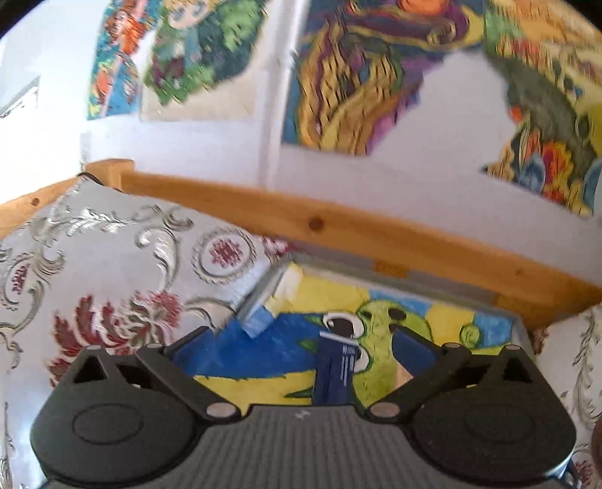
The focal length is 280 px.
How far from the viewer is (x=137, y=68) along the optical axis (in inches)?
15.64

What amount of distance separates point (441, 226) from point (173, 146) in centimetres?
48.1

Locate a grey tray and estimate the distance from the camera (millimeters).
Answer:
(401, 286), 359 millimeters

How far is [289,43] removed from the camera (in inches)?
12.72

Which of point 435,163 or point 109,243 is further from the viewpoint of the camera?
point 435,163

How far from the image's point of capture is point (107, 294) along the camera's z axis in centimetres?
23.4

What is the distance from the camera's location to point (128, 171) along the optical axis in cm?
43.8

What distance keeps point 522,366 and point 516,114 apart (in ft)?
1.30

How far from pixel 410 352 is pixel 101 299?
28.0 cm

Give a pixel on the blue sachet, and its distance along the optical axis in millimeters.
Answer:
[334, 372], 259 millimeters

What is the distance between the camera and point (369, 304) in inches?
13.97

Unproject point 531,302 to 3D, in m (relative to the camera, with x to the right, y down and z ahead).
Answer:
(0.329, 0.061, 0.301)

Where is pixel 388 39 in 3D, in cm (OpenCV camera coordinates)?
(11.9, -31.1, 28.6)

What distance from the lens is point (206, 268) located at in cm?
28.7

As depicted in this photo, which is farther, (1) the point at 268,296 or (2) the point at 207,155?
(2) the point at 207,155

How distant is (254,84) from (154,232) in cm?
27.3

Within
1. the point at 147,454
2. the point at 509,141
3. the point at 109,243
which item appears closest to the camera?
the point at 147,454

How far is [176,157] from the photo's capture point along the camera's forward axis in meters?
0.46

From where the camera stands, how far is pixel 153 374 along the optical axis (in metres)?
0.07
